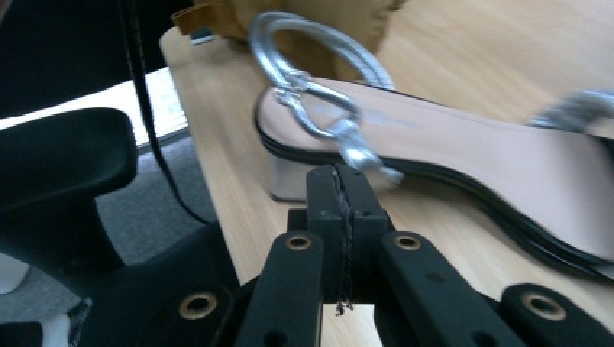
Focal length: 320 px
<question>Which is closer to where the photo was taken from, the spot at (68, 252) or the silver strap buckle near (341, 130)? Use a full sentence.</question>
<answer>In the depth comparison of the spot at (68, 252) and the silver strap buckle near (341, 130), the closer one is the silver strap buckle near (341, 130).</answer>
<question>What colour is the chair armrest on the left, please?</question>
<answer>Black.</answer>
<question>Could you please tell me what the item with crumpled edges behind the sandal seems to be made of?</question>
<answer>It seems to be made of brown paper or cardboard.</answer>
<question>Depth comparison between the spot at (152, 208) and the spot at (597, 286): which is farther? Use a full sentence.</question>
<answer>Of the spot at (152, 208) and the spot at (597, 286), the more distant from the viewpoint is the spot at (152, 208).</answer>
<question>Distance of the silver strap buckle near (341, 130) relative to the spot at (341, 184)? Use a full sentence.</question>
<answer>The estimated distance from the silver strap buckle near (341, 130) to the spot at (341, 184) is 40 millimetres.</answer>
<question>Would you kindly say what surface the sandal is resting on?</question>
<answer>It is resting on a light tabletop with a wood-grain look.</answer>
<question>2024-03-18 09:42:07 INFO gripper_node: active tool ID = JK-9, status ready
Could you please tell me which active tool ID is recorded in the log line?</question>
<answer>The active tool ID recorded in the log line is JK-9.</answer>
